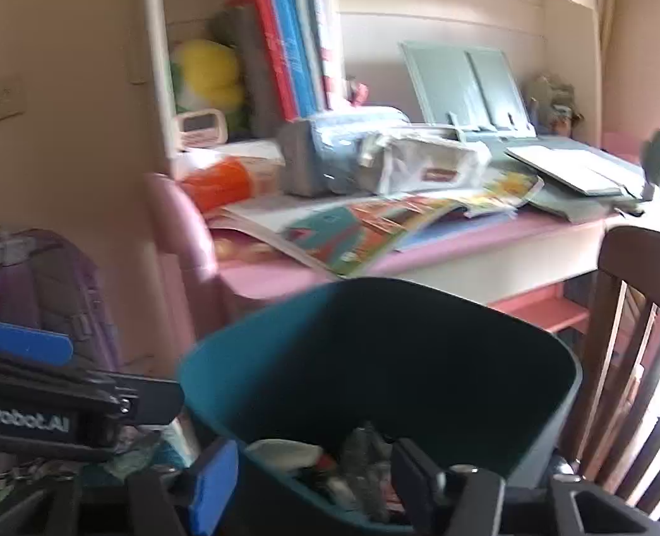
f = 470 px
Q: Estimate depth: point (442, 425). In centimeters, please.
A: 39.3 centimeters.
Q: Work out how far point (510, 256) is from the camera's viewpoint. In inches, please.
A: 21.5 inches.
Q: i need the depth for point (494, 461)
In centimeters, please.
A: 34.9 centimeters.
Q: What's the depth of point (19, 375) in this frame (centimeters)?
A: 10.5 centimeters.
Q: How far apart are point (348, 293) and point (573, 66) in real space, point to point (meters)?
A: 1.142 meters.
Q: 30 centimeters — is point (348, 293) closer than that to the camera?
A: No.
